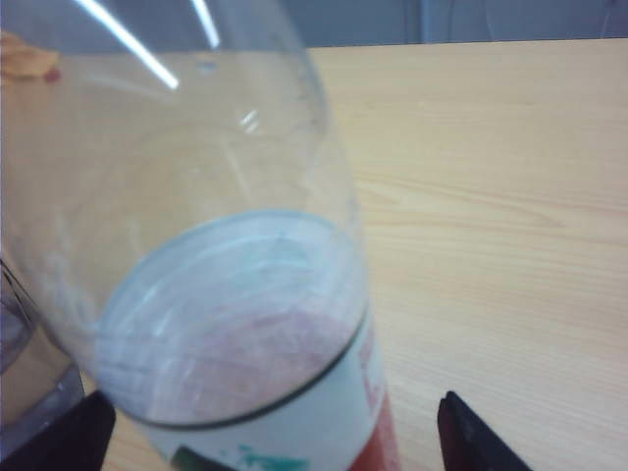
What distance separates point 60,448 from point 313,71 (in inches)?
22.54

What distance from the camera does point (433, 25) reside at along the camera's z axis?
5.629 feet

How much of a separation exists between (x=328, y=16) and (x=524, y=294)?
73.63 inches

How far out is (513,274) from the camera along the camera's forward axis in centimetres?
26.3

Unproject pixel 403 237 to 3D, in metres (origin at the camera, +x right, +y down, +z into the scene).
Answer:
(0.058, 0.003, 0.306)

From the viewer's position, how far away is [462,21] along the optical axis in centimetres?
166.3

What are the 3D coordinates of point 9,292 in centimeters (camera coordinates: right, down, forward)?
(-13.7, 2.6, 19.8)

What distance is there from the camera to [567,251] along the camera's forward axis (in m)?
0.270

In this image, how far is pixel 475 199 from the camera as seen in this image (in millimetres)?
326

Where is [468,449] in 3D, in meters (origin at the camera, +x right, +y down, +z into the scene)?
(0.028, 0.041, 0.085)

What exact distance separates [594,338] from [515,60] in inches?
15.96

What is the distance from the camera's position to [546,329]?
0.755ft

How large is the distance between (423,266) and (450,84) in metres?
0.296

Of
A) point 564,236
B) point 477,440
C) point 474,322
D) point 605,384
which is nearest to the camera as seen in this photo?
point 477,440

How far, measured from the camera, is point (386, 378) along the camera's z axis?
22.3 cm

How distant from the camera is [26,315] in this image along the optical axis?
0.202m

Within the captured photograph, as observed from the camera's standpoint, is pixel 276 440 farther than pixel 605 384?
No

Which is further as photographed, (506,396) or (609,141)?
(609,141)

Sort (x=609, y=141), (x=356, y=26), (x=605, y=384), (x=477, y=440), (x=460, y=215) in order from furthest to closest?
(x=356, y=26)
(x=609, y=141)
(x=460, y=215)
(x=605, y=384)
(x=477, y=440)

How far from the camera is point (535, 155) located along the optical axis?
35.8cm

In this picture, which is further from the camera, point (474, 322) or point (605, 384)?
point (474, 322)

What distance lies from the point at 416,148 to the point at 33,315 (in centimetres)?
31.3

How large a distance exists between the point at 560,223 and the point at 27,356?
308mm
